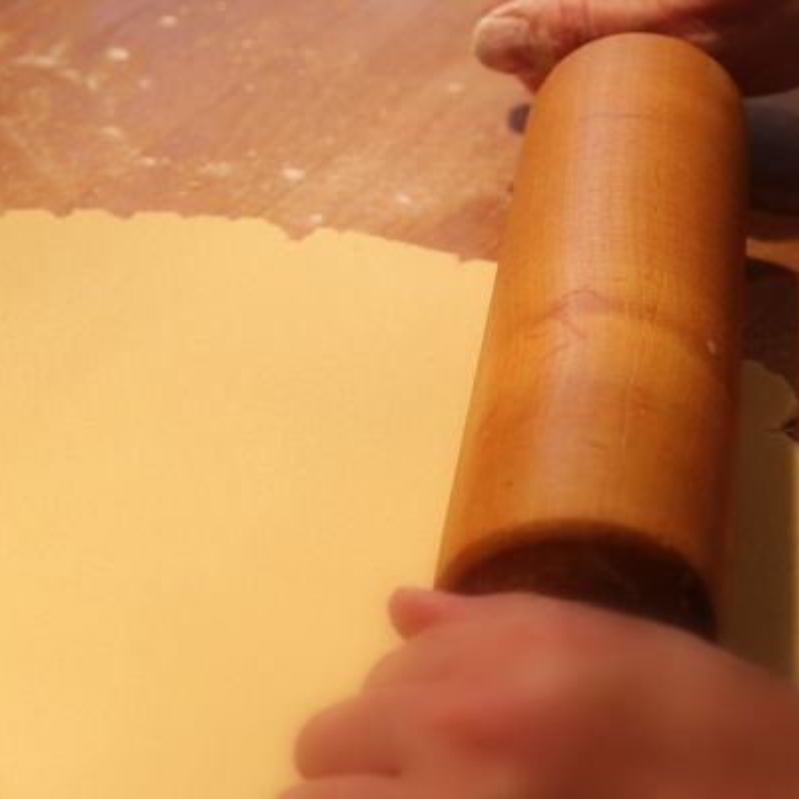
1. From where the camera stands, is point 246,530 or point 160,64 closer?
point 246,530
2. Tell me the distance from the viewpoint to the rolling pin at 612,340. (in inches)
36.6
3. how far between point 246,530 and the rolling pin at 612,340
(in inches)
5.9
